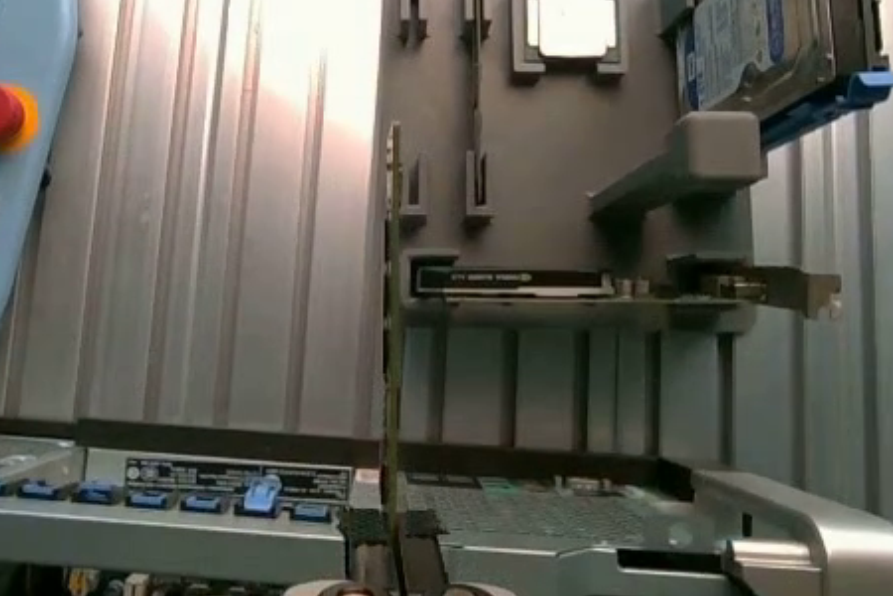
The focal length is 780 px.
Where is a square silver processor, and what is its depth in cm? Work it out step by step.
Position in the image: (574, 22)
Opposite edges: (526, 22), (616, 22)
Apparent size = 616 - 526 = 90 px
Real size: about 5.1 cm
Depth = focal length * real size / apparent size = 780 * 5.1 / 90 = 44.2 cm
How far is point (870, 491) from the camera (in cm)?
42.3
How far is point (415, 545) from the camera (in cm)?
13.5
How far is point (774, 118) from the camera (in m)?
0.345
